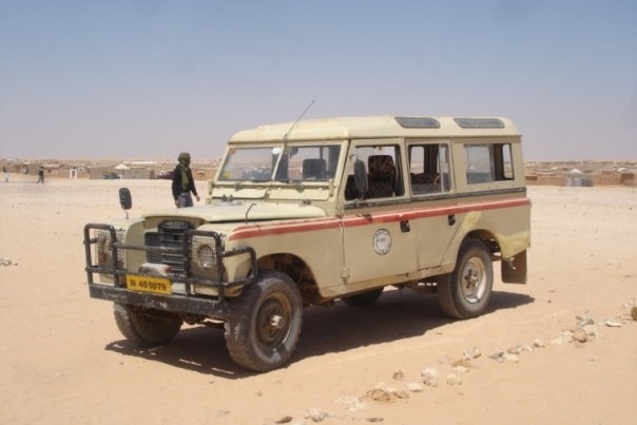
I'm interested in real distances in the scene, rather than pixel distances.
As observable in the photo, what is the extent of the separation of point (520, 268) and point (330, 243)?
409 cm

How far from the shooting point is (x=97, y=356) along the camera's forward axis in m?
7.77

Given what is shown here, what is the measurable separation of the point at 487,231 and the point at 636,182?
2920cm

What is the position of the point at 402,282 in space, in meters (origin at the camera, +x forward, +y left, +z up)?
(8.67, -0.92, -0.76)

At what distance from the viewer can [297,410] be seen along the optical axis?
602cm

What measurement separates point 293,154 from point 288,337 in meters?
2.11

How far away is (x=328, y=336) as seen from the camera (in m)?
8.82

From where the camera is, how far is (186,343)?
8.48 meters

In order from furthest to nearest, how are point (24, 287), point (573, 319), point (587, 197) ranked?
point (587, 197), point (24, 287), point (573, 319)

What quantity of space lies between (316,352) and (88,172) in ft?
162

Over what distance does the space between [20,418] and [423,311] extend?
559cm

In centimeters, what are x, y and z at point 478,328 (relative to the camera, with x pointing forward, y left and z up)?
(900, -182, -132)

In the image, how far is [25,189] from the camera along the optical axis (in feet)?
123

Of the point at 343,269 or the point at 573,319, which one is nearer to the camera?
the point at 343,269

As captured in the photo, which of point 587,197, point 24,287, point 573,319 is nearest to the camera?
point 573,319

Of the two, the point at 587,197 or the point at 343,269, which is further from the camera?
the point at 587,197

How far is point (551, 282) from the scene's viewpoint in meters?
12.4

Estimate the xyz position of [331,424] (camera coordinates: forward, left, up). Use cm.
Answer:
(569, -9, -153)

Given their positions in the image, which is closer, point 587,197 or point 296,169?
point 296,169

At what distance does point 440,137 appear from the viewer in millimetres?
9250

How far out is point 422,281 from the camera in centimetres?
950

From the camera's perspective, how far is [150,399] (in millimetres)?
6430

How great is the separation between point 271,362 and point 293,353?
31.2 inches
